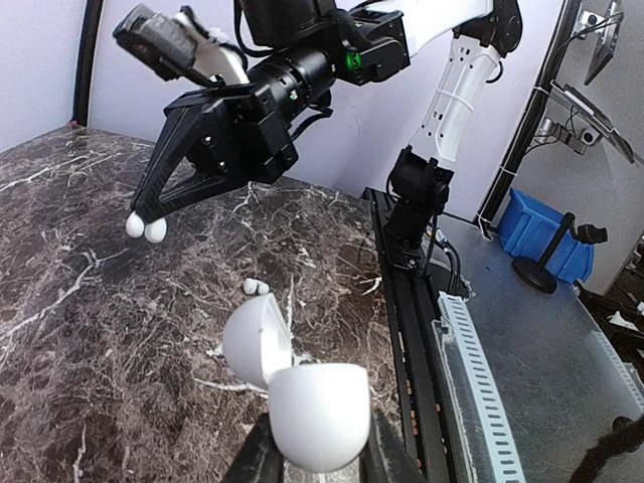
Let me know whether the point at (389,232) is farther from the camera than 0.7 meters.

No

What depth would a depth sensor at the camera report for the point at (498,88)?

0.609 meters

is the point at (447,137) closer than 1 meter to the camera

Yes

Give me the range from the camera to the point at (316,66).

0.260 meters

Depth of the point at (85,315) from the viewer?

0.260 meters

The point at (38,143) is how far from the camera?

0.511 meters

